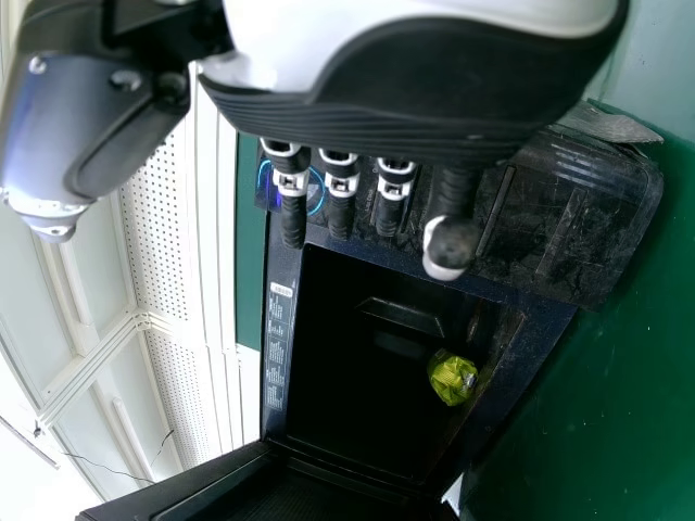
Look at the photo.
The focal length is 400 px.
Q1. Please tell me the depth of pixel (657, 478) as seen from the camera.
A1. roughly 15.7 centimetres

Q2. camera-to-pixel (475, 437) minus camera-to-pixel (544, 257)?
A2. roughly 14.3 centimetres

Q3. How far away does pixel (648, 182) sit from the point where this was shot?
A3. roughly 19.1 centimetres

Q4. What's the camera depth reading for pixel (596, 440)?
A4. roughly 22.6 centimetres

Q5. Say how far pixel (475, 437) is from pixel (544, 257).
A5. roughly 22.9 centimetres

